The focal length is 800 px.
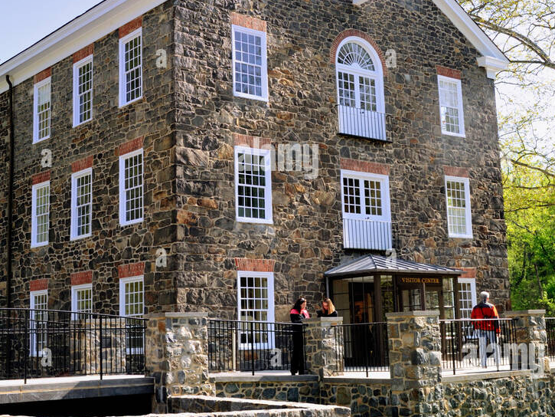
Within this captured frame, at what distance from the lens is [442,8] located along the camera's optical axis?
79.2ft

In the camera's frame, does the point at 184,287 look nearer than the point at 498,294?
Yes

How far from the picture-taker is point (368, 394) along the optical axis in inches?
607

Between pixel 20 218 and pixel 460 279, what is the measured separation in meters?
13.0

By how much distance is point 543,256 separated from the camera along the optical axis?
4947cm

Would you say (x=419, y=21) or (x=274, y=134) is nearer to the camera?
(x=274, y=134)

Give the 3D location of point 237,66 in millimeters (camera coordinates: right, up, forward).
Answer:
(-969, 3457, 19303)

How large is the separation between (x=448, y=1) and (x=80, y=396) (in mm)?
16565

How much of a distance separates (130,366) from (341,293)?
6.52 metres

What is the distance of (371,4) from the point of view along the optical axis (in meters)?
22.4

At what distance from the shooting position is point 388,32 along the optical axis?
2264 centimetres

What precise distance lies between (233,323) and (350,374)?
2.74 metres

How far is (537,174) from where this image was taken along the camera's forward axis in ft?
107

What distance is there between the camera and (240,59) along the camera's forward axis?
763 inches

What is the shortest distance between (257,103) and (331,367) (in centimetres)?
680

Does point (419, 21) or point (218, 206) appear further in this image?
point (419, 21)

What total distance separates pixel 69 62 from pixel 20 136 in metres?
3.34

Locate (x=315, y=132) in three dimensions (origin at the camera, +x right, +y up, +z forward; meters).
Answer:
(0.96, 1.95, 20.36)

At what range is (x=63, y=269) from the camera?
841 inches

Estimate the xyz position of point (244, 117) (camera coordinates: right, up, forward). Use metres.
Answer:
(-0.79, 2.18, 19.06)

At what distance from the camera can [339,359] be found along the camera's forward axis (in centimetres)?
1638
